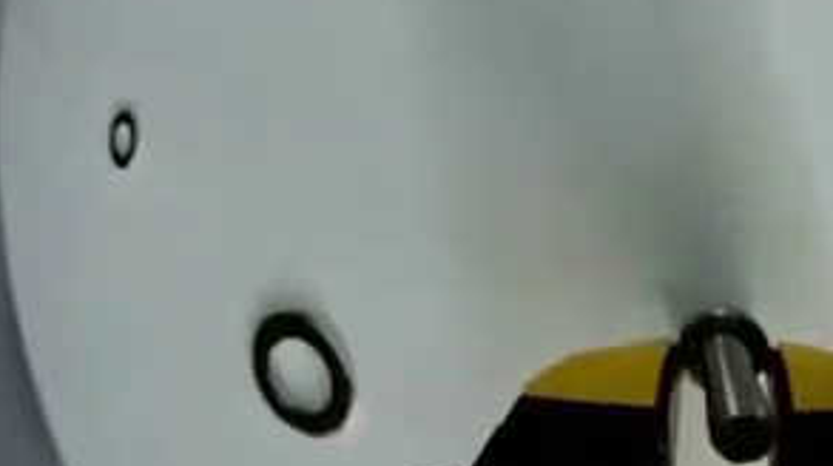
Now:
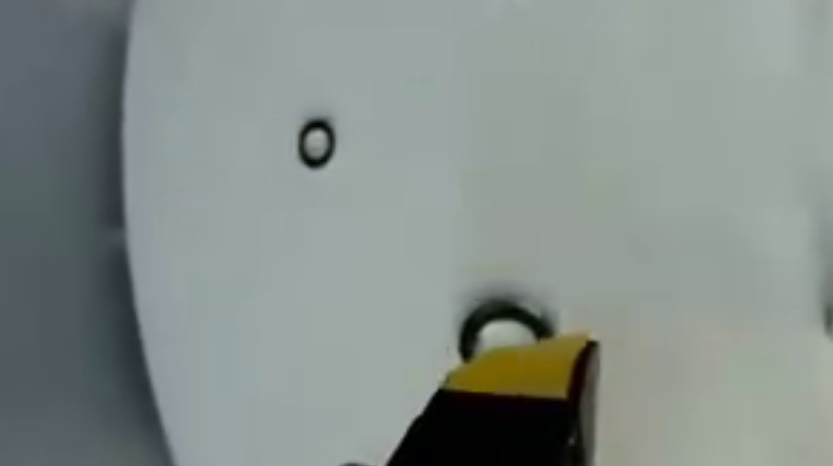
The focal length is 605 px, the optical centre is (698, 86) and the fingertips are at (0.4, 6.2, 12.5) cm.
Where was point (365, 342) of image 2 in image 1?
[179, 362]
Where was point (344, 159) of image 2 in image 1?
[144, 155]
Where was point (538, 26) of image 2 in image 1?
out of view
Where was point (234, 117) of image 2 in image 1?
[61, 118]
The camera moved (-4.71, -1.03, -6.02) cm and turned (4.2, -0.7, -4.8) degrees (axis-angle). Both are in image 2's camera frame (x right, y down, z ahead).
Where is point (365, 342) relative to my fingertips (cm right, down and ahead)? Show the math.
In image 1: (179, 362)
Lens distortion: too large to triangulate
Estimated depth ≈ 17.3 cm
Right of the camera ≈ -11.6 cm
Down from the camera ≈ 8.9 cm
Offset = (right, down, depth) - fingertips = (-11.6, 8.9, 17.3) - (0.4, 6.2, 12.5) = (-12.0, 2.7, 4.8) cm
Between the fingers? no
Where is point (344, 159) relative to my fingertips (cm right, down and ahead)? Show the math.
In image 1: (144, 155)
Lens distortion: too large to triangulate
Estimated depth ≈ 18.9 cm
Right of the camera ≈ -12.7 cm
Down from the camera ≈ 2.6 cm
Offset = (right, down, depth) - fingertips = (-12.7, 2.6, 18.9) - (0.4, 6.2, 12.5) = (-13.1, -3.6, 6.4) cm
Between the fingers? no
